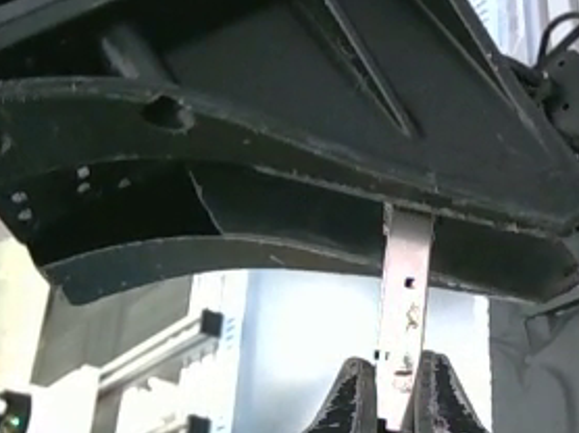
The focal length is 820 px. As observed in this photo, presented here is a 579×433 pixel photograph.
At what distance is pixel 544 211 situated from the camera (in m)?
0.144

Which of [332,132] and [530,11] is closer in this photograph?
[332,132]

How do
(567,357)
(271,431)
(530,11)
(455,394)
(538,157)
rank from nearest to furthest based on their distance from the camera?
1. (455,394)
2. (538,157)
3. (567,357)
4. (530,11)
5. (271,431)

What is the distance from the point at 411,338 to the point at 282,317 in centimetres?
69.2

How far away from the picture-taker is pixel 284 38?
0.543ft

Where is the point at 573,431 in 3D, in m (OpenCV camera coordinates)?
(0.175, 0.133, 0.478)

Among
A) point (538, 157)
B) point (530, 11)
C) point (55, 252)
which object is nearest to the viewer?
point (538, 157)

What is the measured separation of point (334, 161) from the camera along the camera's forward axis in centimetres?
15.2

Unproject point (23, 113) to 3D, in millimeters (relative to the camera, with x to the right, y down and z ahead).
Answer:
(-46, -18, 154)

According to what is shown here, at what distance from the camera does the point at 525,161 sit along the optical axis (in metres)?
0.149

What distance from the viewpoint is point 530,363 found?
0.527 meters

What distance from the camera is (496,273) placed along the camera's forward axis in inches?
6.70

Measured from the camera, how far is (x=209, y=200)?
7.45 inches

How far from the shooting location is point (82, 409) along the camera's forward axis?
3.520ft

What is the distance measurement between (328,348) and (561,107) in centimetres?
30.6

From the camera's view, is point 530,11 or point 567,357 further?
point 530,11

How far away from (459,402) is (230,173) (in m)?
0.093

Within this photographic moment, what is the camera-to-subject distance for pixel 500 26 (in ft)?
2.240

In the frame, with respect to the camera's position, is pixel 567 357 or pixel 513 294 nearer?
pixel 513 294

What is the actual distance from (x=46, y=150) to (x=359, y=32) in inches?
2.47

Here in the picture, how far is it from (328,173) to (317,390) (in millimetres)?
600

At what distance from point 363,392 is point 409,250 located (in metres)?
0.041

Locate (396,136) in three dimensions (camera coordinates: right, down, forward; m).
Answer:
(0.020, -0.015, 0.153)
